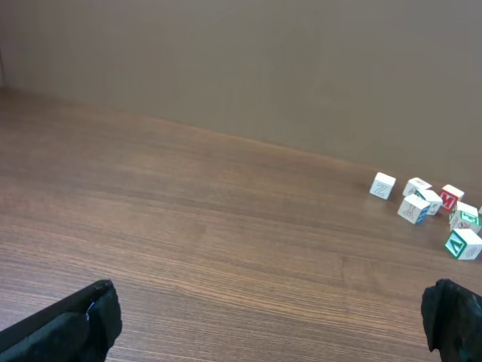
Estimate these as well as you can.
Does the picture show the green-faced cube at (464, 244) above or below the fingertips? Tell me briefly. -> The green-faced cube at (464, 244) appears above the fingertips in the picture.
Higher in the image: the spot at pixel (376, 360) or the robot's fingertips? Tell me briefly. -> In the image, the robot's fingertips appear higher than the spot at pixel (376, 360).
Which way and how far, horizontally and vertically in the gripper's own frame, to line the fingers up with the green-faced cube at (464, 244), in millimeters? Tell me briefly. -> It's 241 millimetres to the right and 184 millimetres down.
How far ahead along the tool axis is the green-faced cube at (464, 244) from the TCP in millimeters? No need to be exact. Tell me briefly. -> 269 millimetres forward.
